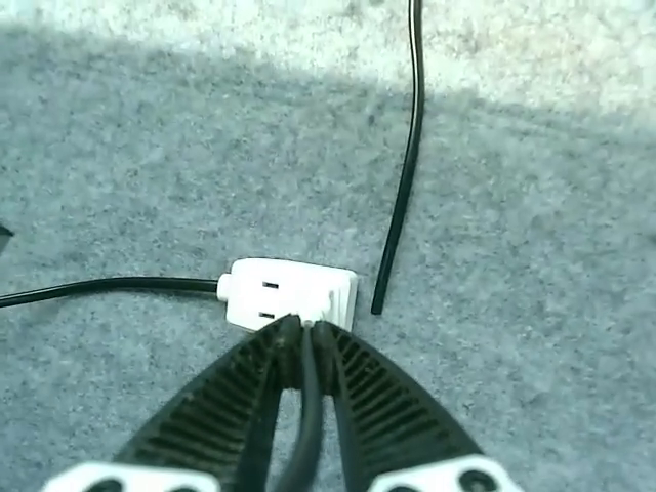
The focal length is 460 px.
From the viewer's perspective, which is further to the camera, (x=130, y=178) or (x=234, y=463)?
(x=130, y=178)

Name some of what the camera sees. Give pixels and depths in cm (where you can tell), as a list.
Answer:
- black cord (303, 395)
- white outlet socket (290, 294): 17.1 cm

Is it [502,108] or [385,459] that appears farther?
[502,108]

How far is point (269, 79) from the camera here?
0.640 ft

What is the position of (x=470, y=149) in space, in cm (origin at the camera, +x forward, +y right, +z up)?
(18.0, 5.1, 3.8)

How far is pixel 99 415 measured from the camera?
0.219m

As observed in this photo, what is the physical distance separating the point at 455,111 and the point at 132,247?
15.2 cm

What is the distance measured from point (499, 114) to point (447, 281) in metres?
0.067

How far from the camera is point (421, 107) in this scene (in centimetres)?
18.1

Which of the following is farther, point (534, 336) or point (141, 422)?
point (141, 422)

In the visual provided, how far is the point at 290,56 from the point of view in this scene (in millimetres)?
193

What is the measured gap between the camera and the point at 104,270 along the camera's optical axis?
215 millimetres

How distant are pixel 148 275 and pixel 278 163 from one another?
0.260 feet

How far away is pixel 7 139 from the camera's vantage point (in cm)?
22.1

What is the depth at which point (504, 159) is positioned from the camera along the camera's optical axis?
0.178 m

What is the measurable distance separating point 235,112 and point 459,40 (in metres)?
0.096

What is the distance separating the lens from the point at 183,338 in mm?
208

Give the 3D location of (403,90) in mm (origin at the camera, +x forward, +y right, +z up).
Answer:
(184, 25, 62)
